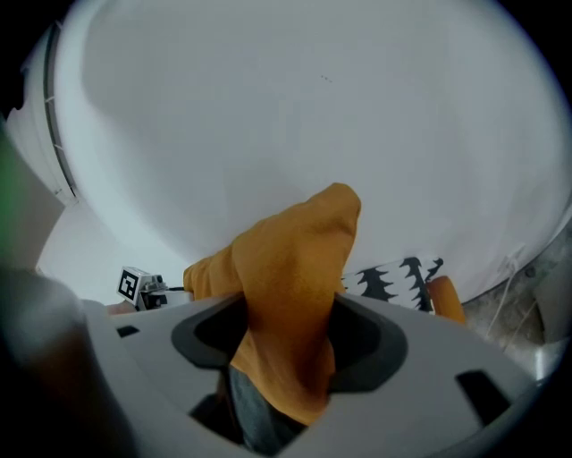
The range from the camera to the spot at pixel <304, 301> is 7.8 centimetres.
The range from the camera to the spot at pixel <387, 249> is 15.0 centimetres.
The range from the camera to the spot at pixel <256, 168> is 13.1 centimetres.
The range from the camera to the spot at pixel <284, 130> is 10.3 centimetres.
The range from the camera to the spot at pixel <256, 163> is 12.7 centimetres.
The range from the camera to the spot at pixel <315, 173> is 12.1 centimetres.
